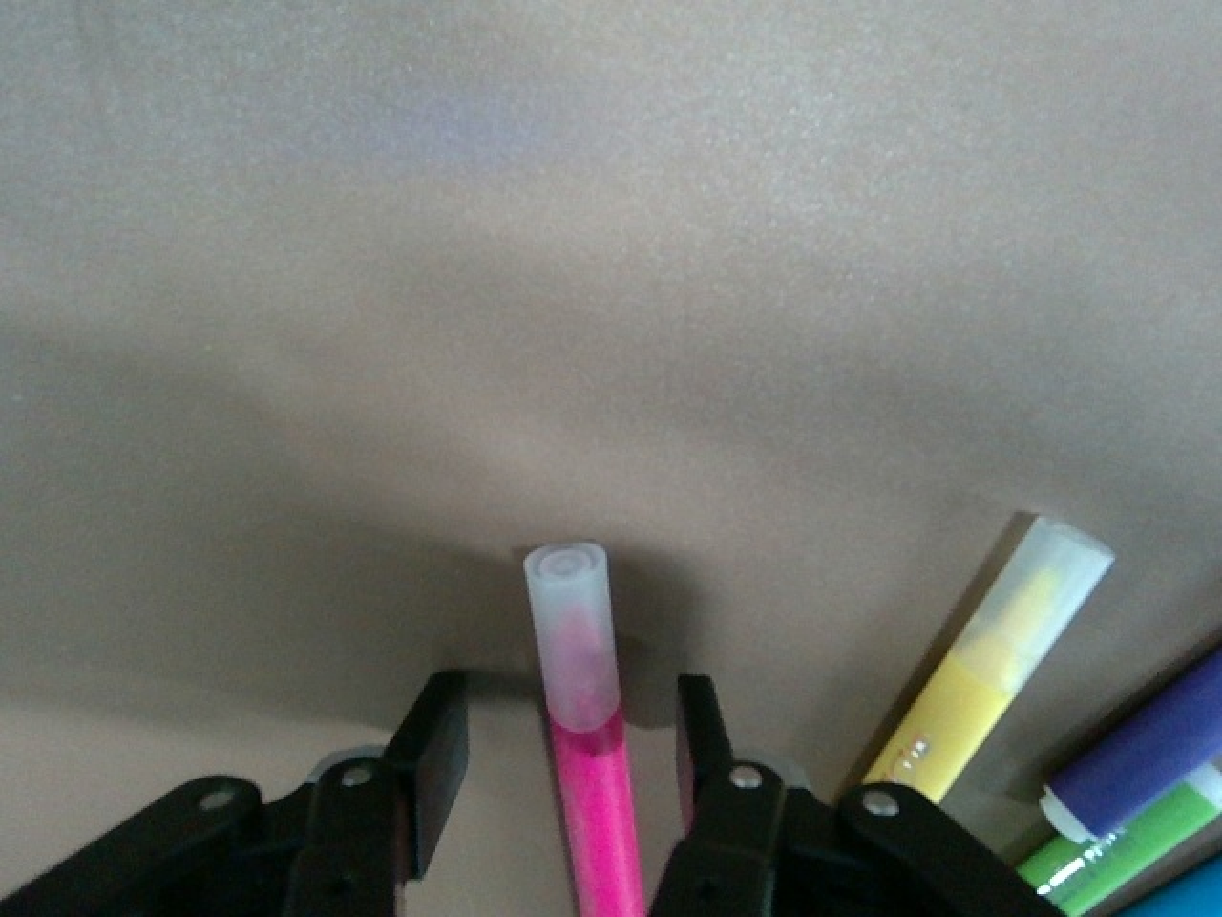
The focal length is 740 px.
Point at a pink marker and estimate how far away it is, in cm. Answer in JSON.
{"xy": [566, 574], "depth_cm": 13.5}
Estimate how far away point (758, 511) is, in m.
0.144
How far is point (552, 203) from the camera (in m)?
0.117
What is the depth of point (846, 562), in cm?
15.0
